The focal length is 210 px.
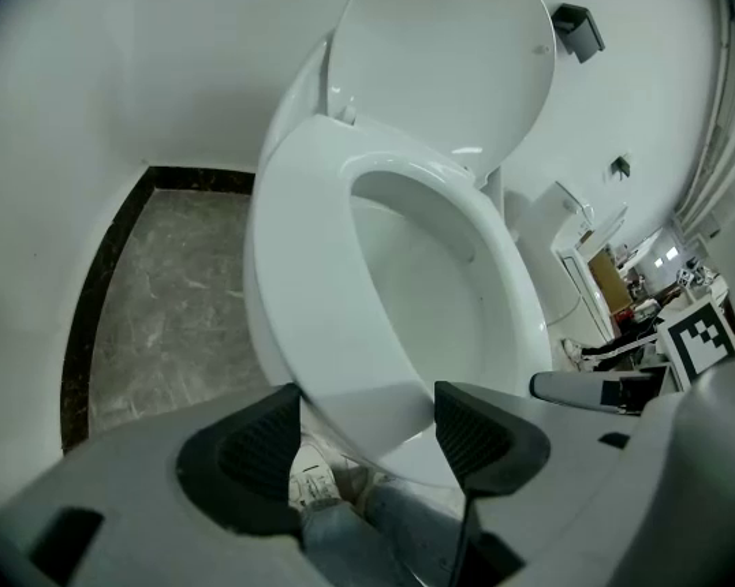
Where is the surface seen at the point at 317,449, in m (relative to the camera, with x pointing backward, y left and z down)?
(-0.387, 0.109, 0.344)

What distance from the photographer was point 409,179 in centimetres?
26.1

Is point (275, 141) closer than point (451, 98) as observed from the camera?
Yes

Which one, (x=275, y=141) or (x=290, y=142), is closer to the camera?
(x=290, y=142)

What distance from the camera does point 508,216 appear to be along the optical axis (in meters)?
1.05

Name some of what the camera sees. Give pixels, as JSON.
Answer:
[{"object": "round white lid", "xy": [444, 47]}, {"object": "toilet seat", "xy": [299, 291]}]

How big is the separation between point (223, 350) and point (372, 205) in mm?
448

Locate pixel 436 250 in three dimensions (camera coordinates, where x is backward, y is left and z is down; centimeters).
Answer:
(-36.6, -12.8, -8.0)

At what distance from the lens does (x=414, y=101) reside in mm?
236

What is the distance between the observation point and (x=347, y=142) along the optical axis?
0.17m

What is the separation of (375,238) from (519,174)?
0.94 metres

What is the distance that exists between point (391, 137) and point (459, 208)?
0.15 meters

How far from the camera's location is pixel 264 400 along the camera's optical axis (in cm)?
6.6

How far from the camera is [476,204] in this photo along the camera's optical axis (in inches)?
11.33

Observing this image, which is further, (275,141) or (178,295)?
(178,295)

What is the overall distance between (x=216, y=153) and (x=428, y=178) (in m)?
0.66

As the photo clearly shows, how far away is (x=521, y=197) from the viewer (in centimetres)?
91.3

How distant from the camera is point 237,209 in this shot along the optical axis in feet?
1.92
